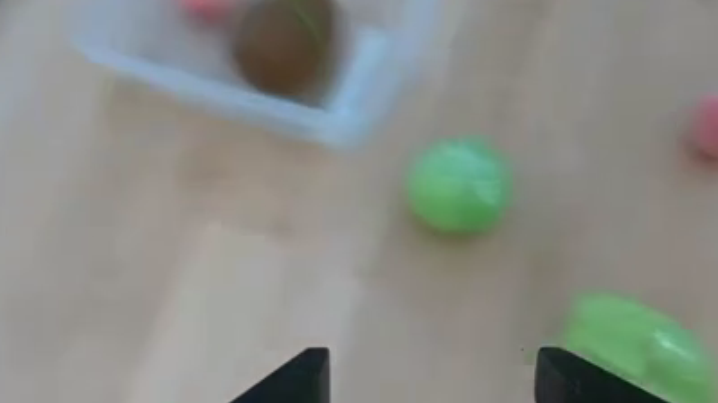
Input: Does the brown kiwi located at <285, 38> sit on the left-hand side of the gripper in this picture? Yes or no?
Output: yes
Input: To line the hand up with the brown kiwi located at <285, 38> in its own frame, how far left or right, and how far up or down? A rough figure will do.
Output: To center the brown kiwi located at <285, 38> on the tool axis, the gripper moves 6 cm to the left and 7 cm up.
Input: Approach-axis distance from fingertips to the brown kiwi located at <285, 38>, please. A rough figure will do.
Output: The brown kiwi located at <285, 38> is 23 cm ahead.
